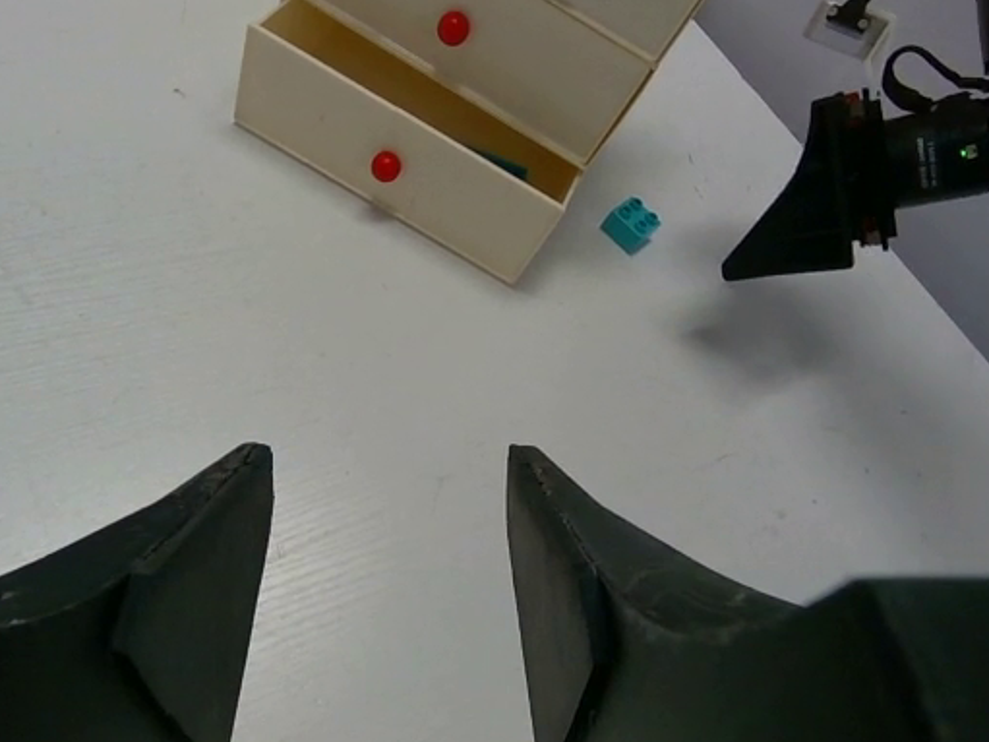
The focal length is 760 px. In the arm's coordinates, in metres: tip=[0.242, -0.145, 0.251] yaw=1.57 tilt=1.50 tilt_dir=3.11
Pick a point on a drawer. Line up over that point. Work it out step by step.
Drawer: pixel (326, 95)
Where the gripper would land: (224, 704)
Error right in the picture ≈ 0.004 m
Error up in the picture ≈ 0.340 m
Picture right, in the arm's axes = (cos(yaw), sin(yaw)) = (cos(1.57), sin(1.57)) = (0.001, 1.000)
Picture up, in the arm's axes = (-sin(yaw), cos(yaw)) = (-1.000, 0.001)
Move = error right × picture right + error up × picture up = 0.004 × (0.001, 1.000) + 0.340 × (-1.000, 0.001) = (-0.340, 0.004) m
Target = tip + move = (0.242, -0.145) + (-0.340, 0.004) = (-0.098, -0.141) m
Distance to move = √((-0.340)² + 0.004²) = 0.340 m
Lined up before moving (within 0.02 m)? 0.340 ≥ 0.02, so no
